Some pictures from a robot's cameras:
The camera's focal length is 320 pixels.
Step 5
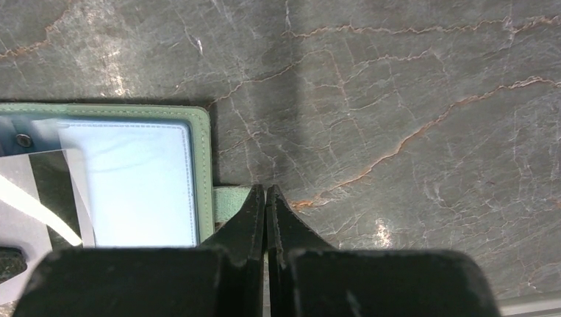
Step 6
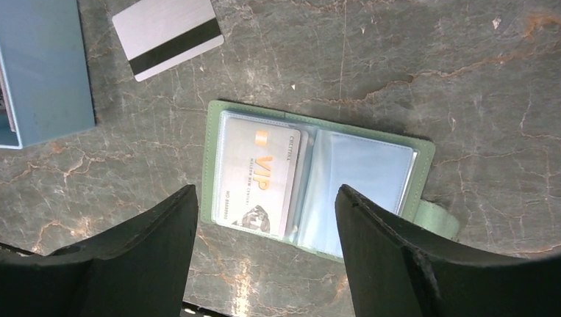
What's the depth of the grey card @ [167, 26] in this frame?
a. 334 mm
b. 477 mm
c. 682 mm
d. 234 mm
d
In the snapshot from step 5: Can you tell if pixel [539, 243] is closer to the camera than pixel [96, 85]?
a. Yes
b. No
b
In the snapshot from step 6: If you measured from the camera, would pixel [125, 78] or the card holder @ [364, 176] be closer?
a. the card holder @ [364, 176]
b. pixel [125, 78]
a
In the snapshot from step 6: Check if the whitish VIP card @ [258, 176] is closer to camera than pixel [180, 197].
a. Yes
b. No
b
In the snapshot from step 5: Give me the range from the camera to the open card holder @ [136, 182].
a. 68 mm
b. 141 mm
b
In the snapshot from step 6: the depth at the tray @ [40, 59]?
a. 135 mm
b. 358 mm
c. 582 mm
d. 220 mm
d
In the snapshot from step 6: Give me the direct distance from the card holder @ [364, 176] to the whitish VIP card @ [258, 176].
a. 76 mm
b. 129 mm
a
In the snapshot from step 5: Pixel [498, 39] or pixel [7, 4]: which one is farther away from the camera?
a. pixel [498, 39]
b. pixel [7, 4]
a
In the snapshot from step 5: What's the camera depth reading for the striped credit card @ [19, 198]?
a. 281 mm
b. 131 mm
b
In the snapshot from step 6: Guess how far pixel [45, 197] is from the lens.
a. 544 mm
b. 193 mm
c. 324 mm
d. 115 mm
c
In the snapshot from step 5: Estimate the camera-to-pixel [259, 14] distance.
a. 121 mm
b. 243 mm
a
